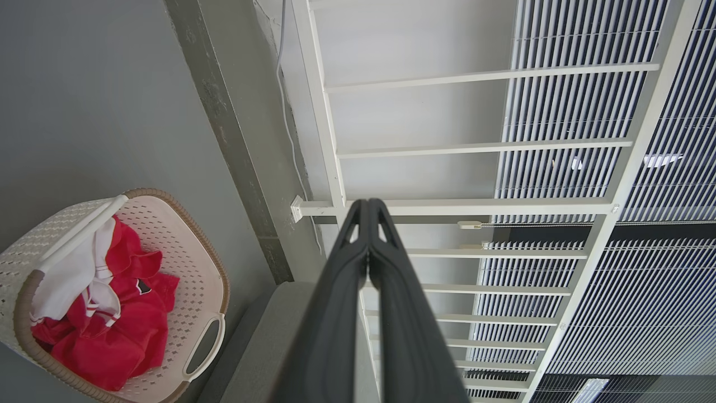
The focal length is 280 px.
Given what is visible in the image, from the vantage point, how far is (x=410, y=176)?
109.7 cm

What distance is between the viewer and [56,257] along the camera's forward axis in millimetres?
249

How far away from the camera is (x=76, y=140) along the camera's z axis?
0.381m

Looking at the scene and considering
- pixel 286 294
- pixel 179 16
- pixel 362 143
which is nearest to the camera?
pixel 179 16

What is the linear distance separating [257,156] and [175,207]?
1.177ft

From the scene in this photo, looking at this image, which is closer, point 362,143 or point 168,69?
point 168,69

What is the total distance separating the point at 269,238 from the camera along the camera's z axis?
846mm

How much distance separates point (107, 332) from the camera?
354 mm

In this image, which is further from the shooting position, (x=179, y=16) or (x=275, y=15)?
(x=275, y=15)

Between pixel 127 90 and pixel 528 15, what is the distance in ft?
2.762

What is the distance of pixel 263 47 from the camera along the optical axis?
787 millimetres

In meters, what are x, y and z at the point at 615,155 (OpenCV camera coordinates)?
(0.732, -0.106, 0.750)

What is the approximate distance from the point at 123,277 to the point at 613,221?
1.186 m

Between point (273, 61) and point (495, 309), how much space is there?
1300 millimetres

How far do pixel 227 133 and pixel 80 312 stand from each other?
0.457m

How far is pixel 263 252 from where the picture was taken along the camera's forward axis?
0.879 m

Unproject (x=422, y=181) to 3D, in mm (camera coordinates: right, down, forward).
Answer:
(262, -49, 1103)

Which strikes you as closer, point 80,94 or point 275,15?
point 80,94

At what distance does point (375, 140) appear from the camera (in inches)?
40.96

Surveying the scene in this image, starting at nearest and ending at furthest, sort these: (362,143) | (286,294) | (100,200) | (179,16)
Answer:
(100,200), (179,16), (286,294), (362,143)

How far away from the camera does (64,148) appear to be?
1.200 ft

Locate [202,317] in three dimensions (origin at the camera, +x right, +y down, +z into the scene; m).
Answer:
(-0.276, 0.221, 0.481)

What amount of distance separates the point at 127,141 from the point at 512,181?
95.9 cm
